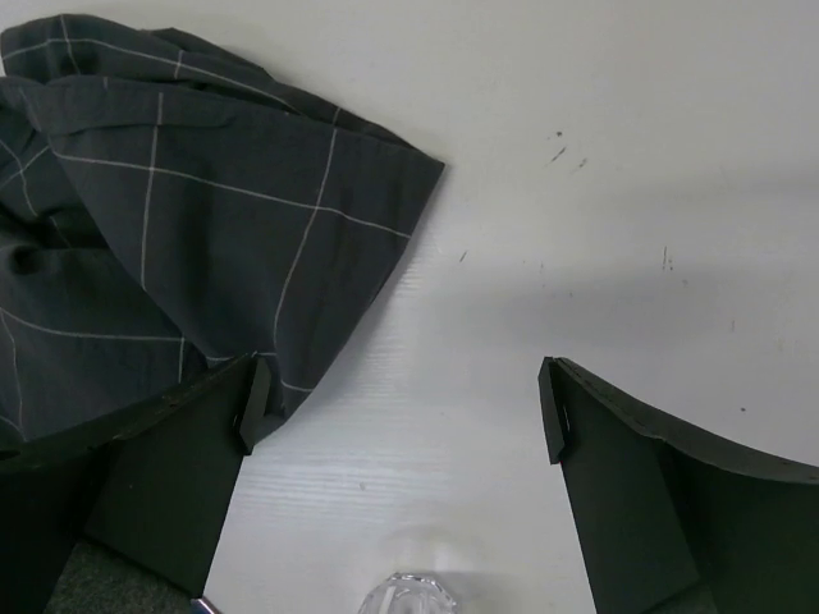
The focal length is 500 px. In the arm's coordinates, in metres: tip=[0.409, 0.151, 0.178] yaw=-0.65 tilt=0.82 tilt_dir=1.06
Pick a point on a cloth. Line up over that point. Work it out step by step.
Cloth: at (200, 214)
Going straight down, the gripper lands at: (450, 318)
Offset right in the image ≈ -0.126 m
Offset up in the image ≈ 0.059 m
Image right, in the arm's axes = (cos(yaw), sin(yaw)) = (cos(-0.65), sin(-0.65)) = (0.796, -0.605)
Image up, in the arm's axes = (-sin(yaw), cos(yaw)) = (0.605, 0.796)
Move = offset right · image right + offset up · image up = -0.126 · (0.796, -0.605) + 0.059 · (0.605, 0.796) = (-0.065, 0.123) m
Target = tip + move = (0.409, 0.151) + (-0.065, 0.123) = (0.344, 0.274) m
Length of the move = √((-0.065)² + 0.123²) = 0.139 m
Lined up before moving (within 0.02 m)? 0.139 ≥ 0.02, so no
